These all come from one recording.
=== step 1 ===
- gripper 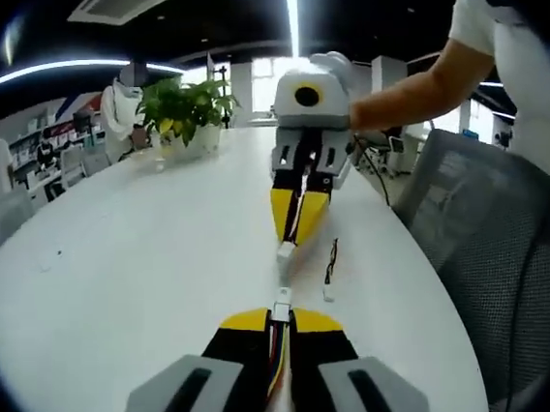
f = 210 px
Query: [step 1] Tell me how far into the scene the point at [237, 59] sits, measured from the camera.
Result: 458.4 centimeters.
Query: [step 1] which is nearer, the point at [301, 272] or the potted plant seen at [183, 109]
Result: The point at [301, 272].
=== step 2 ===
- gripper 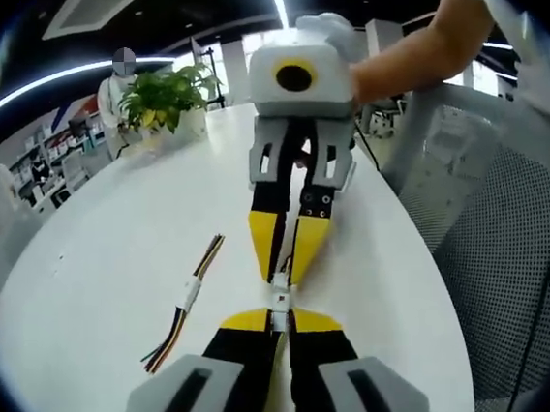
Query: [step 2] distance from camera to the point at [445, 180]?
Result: 17.8 centimeters.
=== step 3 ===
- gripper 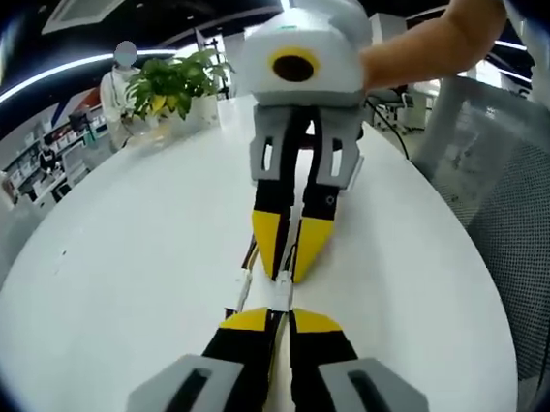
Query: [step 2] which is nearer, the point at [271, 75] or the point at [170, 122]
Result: The point at [271, 75].
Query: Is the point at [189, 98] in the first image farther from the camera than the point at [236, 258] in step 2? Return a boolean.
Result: True
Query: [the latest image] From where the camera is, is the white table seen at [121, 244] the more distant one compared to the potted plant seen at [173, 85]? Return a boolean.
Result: False
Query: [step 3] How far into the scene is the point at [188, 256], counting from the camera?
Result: 18.1 centimeters.
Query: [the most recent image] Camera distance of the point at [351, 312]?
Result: 11.5 centimeters.
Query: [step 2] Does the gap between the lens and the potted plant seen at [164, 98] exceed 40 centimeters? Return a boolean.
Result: True
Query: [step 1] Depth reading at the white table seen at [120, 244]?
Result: 24.5 centimeters.
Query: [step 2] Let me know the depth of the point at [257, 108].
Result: 15.1 centimeters.
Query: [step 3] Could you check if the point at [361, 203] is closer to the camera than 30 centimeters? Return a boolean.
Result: True
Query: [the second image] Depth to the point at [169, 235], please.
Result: 24.0 centimeters.
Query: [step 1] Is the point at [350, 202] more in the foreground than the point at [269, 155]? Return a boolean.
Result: True
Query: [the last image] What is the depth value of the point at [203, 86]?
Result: 57.9 centimeters.
